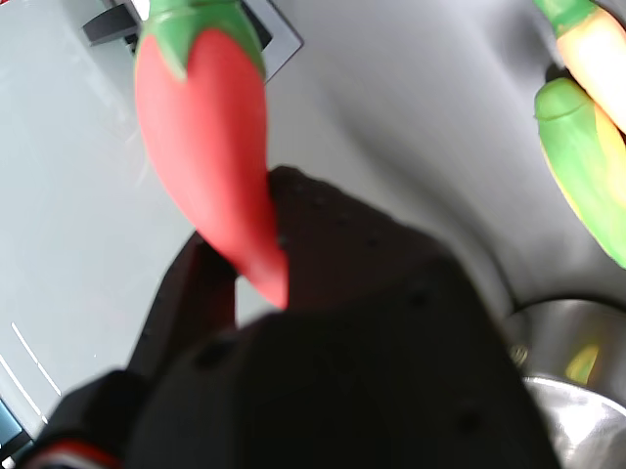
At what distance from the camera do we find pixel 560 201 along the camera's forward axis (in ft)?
0.805

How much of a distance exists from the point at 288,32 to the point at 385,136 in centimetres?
12.4

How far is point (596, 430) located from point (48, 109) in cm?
75.3

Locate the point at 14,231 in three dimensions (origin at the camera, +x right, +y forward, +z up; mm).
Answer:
(-397, 463, 9)

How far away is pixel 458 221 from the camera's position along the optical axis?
1.060 feet

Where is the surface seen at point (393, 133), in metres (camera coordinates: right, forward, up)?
(0.072, 0.322, 0.082)

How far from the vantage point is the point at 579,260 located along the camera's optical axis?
0.254m

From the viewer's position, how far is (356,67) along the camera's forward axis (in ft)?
1.014

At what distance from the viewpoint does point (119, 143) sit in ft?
1.632

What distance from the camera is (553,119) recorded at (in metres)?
0.182

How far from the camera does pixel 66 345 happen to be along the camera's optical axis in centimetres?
48.4

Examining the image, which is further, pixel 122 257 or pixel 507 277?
pixel 122 257

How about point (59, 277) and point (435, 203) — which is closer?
point (435, 203)

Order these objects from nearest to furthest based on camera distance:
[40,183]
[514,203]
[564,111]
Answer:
[564,111], [514,203], [40,183]

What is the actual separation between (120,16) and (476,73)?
18.06 inches

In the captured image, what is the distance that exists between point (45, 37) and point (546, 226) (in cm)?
64.7

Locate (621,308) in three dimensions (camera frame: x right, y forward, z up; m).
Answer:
(0.246, 0.239, -0.055)

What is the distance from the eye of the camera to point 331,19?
0.296 metres

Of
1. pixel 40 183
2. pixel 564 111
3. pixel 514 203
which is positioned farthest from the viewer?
pixel 40 183

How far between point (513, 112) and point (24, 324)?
0.612 m

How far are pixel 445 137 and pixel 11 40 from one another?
23.76 inches

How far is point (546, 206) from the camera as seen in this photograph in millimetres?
257

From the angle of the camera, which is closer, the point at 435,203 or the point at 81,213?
the point at 435,203
